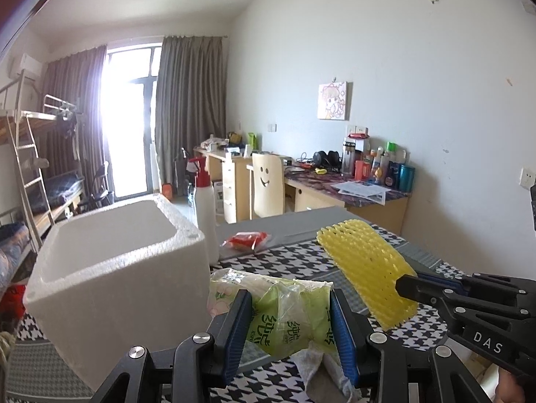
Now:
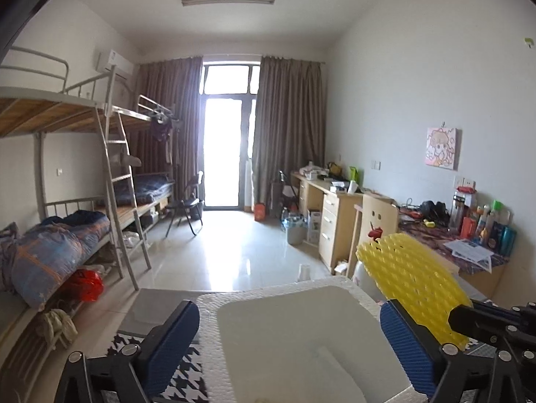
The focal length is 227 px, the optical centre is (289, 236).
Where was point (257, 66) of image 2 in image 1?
[159, 47]
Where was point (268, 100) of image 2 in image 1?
[169, 80]
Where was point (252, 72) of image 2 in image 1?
[154, 54]
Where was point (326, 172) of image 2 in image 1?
[226, 142]
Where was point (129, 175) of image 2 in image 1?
[39, 178]
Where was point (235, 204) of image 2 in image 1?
[144, 189]
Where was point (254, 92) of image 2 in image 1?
[155, 73]
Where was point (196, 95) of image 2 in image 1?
[99, 85]
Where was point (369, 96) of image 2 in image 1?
[265, 64]
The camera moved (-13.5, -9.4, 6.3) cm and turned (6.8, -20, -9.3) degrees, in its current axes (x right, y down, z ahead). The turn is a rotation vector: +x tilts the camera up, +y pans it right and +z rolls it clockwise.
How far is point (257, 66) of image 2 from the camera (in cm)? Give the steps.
Match in image 1: (159, 47)
Lens distortion: too large to triangulate
Estimated depth ≈ 303.6 cm
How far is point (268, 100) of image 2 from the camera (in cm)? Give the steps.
Match in image 1: (169, 80)
Lens distortion: too large to triangulate
Estimated depth ≈ 317.8 cm
